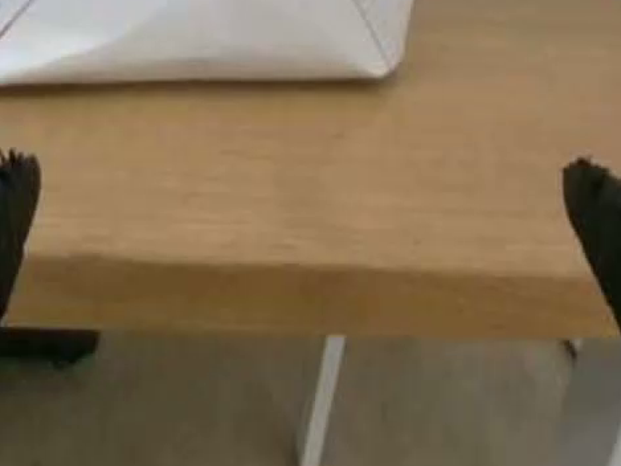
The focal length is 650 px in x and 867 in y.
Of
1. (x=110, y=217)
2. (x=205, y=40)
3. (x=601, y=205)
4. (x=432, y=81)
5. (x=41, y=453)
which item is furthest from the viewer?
(x=41, y=453)

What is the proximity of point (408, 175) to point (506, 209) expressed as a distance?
3.7cm

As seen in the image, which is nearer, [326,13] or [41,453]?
[326,13]

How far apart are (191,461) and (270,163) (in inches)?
38.13

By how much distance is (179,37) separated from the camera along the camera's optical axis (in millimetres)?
251

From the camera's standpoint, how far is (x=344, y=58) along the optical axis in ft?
0.94

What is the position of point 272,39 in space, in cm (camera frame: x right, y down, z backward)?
(-1.6, -6.1, -26.7)

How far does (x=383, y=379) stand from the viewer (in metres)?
1.37

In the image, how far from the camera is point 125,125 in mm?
242

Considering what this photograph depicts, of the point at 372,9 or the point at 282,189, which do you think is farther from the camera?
the point at 372,9

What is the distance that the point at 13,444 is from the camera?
3.557 ft

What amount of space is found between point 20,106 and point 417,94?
17.7 centimetres

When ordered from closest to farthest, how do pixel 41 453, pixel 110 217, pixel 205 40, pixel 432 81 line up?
pixel 110 217 → pixel 205 40 → pixel 432 81 → pixel 41 453

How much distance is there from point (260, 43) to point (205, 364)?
107.7cm

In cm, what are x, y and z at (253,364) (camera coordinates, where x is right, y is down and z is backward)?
(-11.8, 19.9, -132.0)

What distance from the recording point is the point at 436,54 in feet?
1.14

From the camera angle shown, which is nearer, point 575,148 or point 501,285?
point 501,285

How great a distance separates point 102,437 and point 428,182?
1.01m

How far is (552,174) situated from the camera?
276 mm

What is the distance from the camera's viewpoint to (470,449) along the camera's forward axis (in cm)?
129.3

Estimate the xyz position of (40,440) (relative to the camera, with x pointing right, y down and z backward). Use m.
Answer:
(-0.469, 0.269, -1.099)

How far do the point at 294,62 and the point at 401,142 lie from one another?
0.05 m

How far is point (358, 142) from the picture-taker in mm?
265
